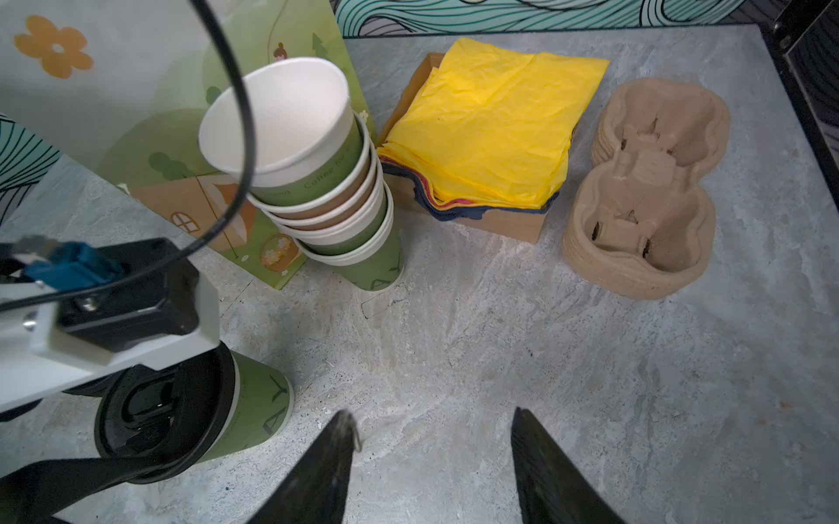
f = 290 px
The yellow sheet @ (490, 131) — depth? Report lengths in cm. Roughly is fine. 36 cm.
Approach-axis distance from fingertips to the black lid, please. Report lengths in cm. Roughly is fine. 7 cm.
How far must you still advance to be level with the tan two-cup carrier? Report lengths in cm. Roughly is fine. 21 cm.
Would lining up on the yellow sheet mean heading right? Answer yes or no. Yes.
quick check: the black lid left or right of the tool tip Left.
Should the hand be moved left or right to match up with the tan two-cup carrier? Right.
Before grasping, in my camera's picture, do I need to go up or down to point straight at the tan two-cup carrier? Up.
